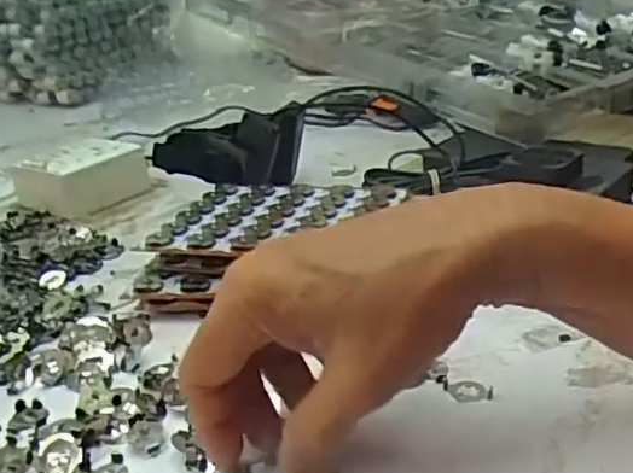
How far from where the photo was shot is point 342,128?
0.778 meters

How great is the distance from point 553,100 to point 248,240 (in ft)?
0.975

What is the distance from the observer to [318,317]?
24.9cm

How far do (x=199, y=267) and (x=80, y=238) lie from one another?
155 millimetres

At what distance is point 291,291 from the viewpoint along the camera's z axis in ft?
0.824

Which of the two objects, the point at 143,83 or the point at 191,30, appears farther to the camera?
the point at 191,30

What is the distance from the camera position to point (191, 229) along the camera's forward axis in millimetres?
464

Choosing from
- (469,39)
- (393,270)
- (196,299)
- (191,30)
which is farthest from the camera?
(191,30)

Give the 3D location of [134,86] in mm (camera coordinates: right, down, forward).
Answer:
(-244, -202, 975)

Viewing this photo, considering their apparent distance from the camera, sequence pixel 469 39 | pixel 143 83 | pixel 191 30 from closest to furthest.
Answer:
pixel 469 39 → pixel 143 83 → pixel 191 30

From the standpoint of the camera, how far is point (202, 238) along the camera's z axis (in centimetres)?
44.6

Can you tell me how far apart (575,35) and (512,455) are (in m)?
0.537

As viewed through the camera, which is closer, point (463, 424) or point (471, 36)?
point (463, 424)

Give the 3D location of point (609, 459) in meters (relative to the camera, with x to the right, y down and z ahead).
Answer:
(0.117, 0.089, 0.283)

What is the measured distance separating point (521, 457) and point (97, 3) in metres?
0.904

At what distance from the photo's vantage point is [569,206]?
9.81 inches

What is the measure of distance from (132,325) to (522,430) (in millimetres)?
229

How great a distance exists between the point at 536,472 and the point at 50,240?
0.402 meters

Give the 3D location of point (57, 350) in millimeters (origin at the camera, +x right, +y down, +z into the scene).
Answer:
(-143, 63, 399)

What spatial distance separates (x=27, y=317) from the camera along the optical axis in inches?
17.20

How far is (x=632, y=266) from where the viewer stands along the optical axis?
24.7 cm

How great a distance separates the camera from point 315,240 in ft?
0.864
